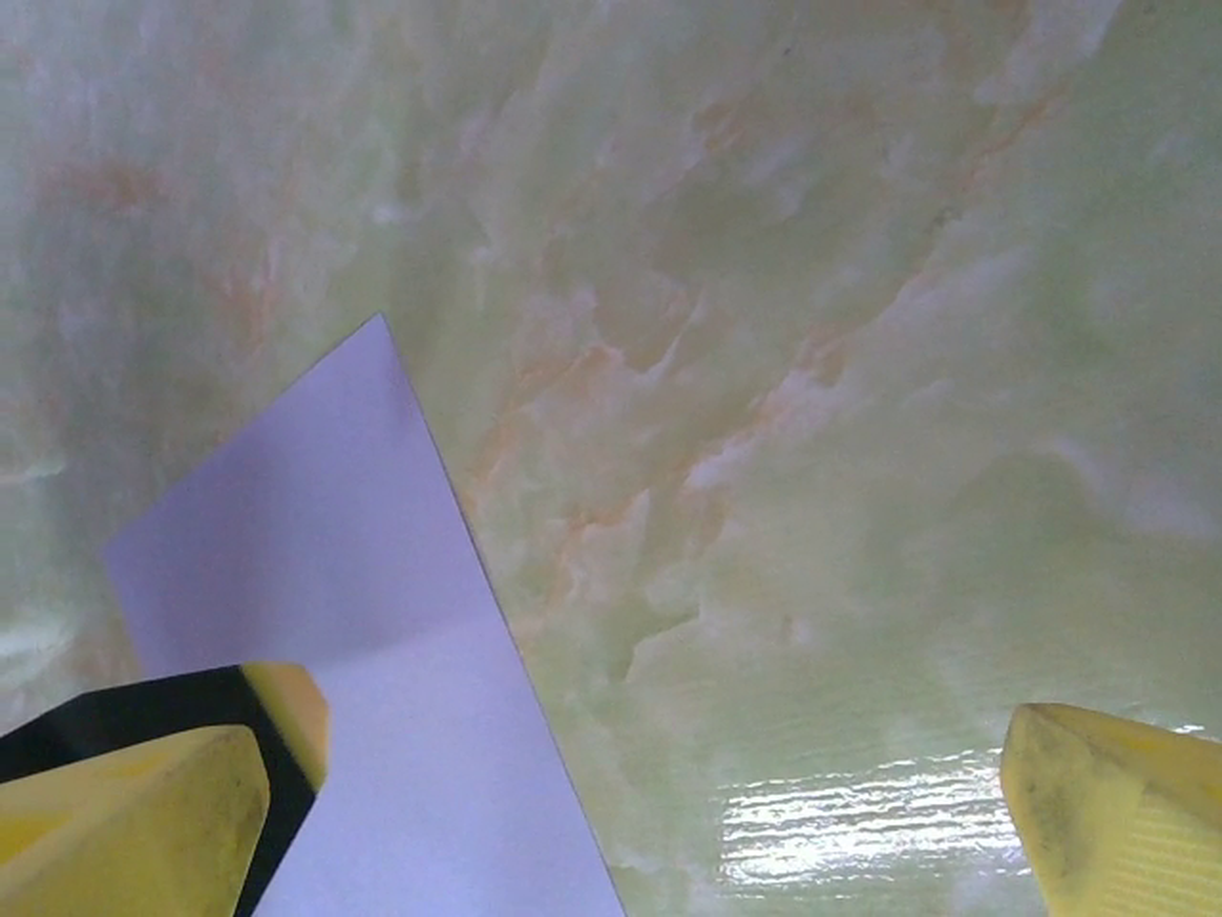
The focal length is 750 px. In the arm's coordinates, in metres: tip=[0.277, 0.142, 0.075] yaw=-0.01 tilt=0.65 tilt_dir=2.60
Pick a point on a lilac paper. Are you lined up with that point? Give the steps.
Lilac paper: pixel (316, 545)
Where the gripper would land, going straight down: (807, 608)
Offset right in the picture ≈ -0.152 m
Offset up in the picture ≈ -0.004 m
Picture right, in the arm's axes = (cos(yaw), sin(yaw)) = (cos(-0.01), sin(-0.01)) = (1.000, -0.010)
Picture up, in the arm's axes = (-sin(yaw), cos(yaw)) = (0.010, 1.000)
Move = offset right × picture right + offset up × picture up = -0.152 × (1.000, -0.010) + (-0.004) × (0.010, 1.000) = (-0.152, -0.002) m
Target = tip + move = (0.277, 0.142) + (-0.152, -0.002) = (0.125, 0.140) m
Distance to move = √((-0.152)² + (-0.002)²) = 0.152 m
Lined up (within 0.02 m)? 0.152 ≥ 0.02, so no
